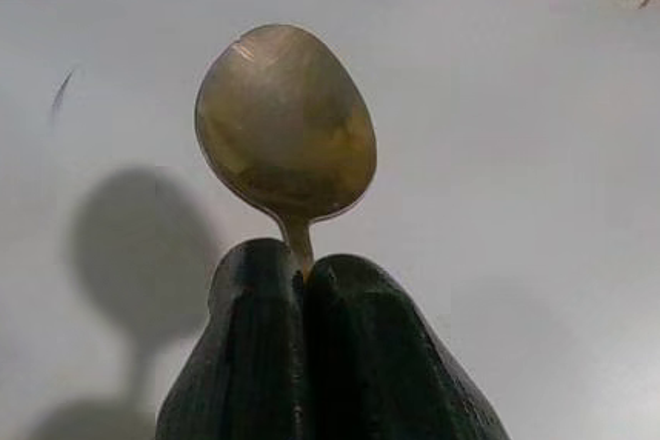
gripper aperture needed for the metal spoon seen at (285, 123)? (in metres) 0.043 m
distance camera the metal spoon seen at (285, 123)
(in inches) 5.1 in
